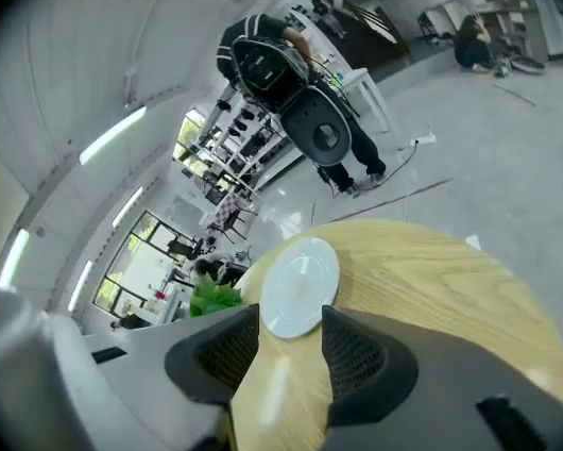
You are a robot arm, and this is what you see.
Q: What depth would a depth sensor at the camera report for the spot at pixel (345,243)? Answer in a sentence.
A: Relative to the camera, the spot at pixel (345,243) sits at a depth of 211mm.
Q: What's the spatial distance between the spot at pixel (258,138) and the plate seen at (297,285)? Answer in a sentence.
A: Between the spot at pixel (258,138) and the plate seen at (297,285), the distance is 2981mm.
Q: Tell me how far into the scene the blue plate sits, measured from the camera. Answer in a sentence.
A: I can't answer that: there isn't a blue plate in the photo.
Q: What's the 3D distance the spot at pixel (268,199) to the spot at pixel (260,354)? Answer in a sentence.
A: The vector from the spot at pixel (268,199) to the spot at pixel (260,354) has a length of 2893mm.
